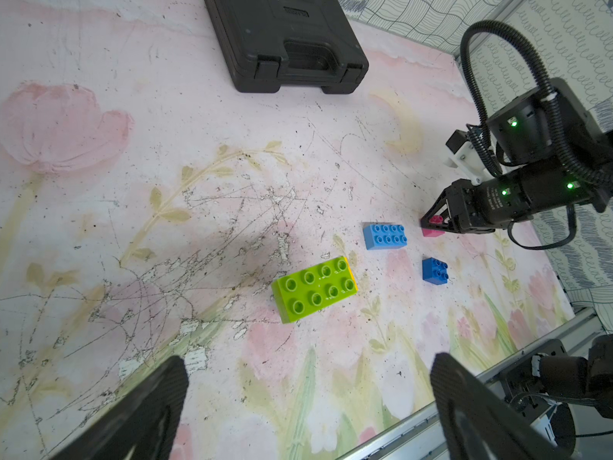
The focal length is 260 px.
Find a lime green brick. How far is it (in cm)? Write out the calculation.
Pixel: (305, 291)
Endpoints: (276, 303), (352, 276)
Span in the image = √((352 − 276)² + (303 − 276)²) = 81 px
Actual span ≈ 6.7 cm
Distance = focal length × actual span ÷ span in the image = 260 × 6.7 ÷ 81 = 21.5 cm
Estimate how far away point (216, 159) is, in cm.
33.2
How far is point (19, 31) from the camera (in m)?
0.285
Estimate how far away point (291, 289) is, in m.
0.190
